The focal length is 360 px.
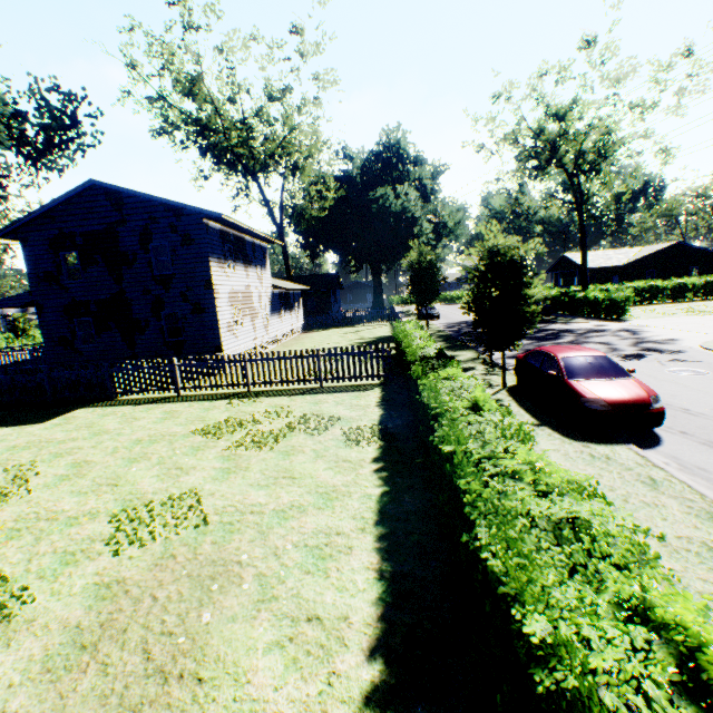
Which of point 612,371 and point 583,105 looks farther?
point 583,105

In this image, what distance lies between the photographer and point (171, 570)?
17.0 feet

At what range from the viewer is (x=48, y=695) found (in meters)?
3.61

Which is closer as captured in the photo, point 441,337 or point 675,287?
point 441,337

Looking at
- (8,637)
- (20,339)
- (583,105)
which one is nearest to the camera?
(8,637)

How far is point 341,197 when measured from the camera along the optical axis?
1955 inches

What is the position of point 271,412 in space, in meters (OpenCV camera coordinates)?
(-2.89, 1.90, 12.07)

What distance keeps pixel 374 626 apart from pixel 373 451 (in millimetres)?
4512

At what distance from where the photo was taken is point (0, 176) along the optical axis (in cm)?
2573

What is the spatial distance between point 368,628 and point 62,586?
4.42 m

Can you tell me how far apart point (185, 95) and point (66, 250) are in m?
21.1

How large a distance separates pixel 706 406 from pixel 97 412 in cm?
1994

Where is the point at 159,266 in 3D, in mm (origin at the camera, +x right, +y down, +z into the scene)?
(-12307, -5613, 22312)

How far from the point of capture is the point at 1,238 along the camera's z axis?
18922 millimetres

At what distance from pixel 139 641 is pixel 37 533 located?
12.8ft

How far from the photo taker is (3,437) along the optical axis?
1183cm

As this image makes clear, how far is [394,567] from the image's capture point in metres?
4.91

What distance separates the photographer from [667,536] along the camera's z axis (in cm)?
492

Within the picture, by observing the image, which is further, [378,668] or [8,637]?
[8,637]

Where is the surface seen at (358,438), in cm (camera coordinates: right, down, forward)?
(4, 215, 935)

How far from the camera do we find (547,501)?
3.28 m

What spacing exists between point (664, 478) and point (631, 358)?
37.4 feet

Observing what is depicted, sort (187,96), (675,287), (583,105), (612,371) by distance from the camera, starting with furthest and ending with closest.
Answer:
(675,287), (187,96), (583,105), (612,371)
